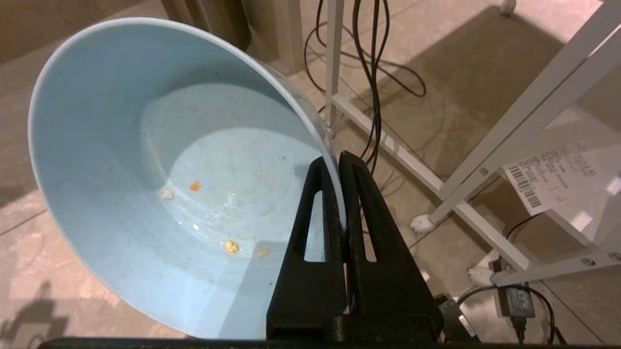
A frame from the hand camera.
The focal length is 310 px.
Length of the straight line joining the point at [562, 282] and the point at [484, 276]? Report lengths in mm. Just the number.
211

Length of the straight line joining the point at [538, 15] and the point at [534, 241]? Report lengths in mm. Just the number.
790

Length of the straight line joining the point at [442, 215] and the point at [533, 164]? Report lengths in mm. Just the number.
210

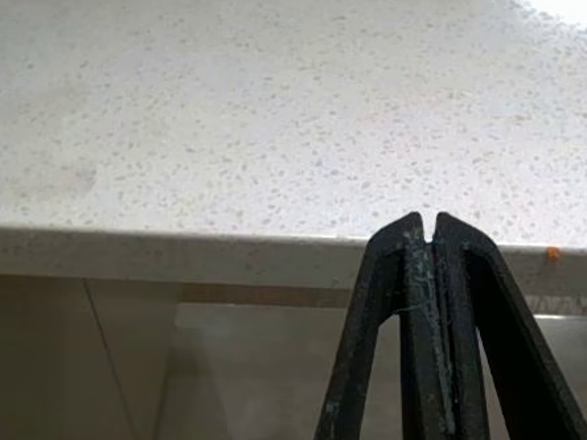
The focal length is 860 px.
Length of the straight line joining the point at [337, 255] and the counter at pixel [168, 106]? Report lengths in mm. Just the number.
141

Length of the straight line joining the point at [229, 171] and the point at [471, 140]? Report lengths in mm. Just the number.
133

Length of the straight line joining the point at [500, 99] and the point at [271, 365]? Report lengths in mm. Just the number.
956

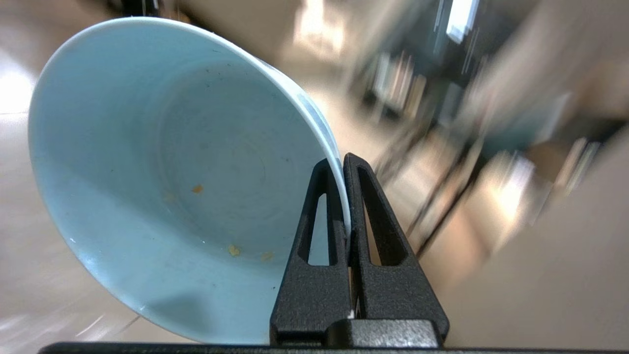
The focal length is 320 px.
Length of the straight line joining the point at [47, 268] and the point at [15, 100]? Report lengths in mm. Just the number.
574

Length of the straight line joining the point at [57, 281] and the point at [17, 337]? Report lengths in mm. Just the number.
107

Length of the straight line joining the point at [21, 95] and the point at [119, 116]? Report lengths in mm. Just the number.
1080

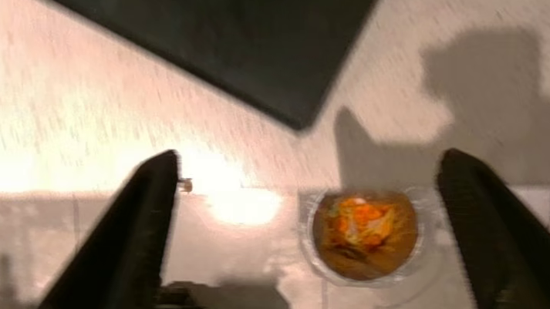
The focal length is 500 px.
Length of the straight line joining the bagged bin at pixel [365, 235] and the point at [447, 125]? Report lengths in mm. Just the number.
782

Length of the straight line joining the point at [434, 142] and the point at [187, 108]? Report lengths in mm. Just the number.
170

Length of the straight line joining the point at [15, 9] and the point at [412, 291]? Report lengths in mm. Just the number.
1046

